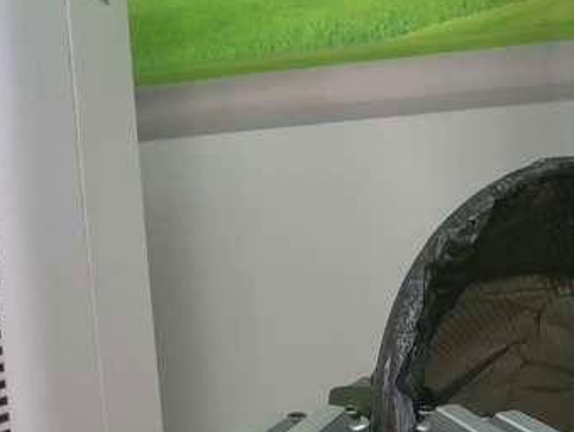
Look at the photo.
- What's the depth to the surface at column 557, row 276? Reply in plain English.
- I'd estimate 26.6 cm.
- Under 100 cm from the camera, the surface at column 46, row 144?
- yep
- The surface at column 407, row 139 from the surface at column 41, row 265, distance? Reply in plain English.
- Roughly 57.3 cm in a straight line.
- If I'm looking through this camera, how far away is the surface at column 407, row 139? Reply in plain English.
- Approximately 98.1 cm.
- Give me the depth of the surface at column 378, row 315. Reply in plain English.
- Close to 99.3 cm.
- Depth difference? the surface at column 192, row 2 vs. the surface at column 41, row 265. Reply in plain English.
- About 46.0 cm.
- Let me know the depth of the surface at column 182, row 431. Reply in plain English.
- It's 107.6 cm away.
